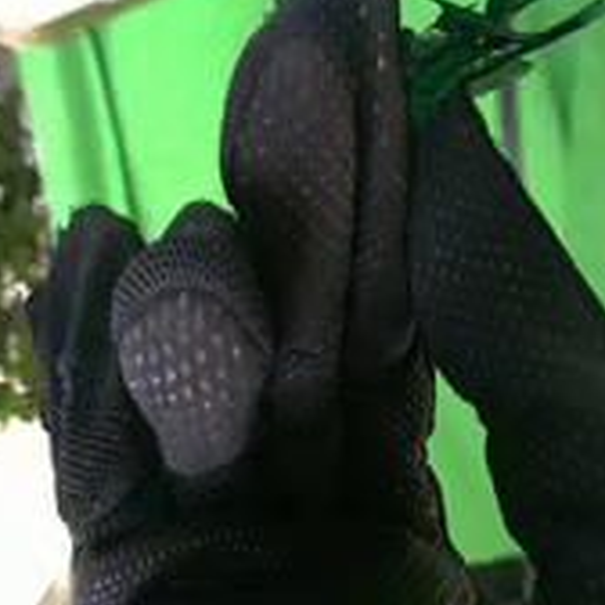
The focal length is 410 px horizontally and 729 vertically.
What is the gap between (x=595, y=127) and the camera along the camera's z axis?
1213 millimetres

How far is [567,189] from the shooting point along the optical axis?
124.4cm

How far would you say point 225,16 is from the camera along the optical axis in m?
1.186

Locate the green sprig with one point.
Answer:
[495,45]

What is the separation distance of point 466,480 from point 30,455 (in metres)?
3.306

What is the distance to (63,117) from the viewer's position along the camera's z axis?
121.4cm

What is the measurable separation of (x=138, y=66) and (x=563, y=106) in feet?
4.144

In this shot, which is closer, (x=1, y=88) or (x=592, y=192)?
(x=592, y=192)

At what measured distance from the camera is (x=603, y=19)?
3.830 feet

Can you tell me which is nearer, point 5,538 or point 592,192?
point 592,192

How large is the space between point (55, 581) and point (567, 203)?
3.934 meters

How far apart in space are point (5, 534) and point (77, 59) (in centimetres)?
265.6

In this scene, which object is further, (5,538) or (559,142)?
(5,538)

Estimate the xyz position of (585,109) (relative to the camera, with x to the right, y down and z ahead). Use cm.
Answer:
(80.0, -31.0, 120.6)

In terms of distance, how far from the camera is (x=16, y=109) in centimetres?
251.1

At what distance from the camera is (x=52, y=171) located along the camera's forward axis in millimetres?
1239

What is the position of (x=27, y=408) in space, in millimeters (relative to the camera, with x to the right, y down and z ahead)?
(-1935, 424, 2707)

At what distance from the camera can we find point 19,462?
10.023 ft
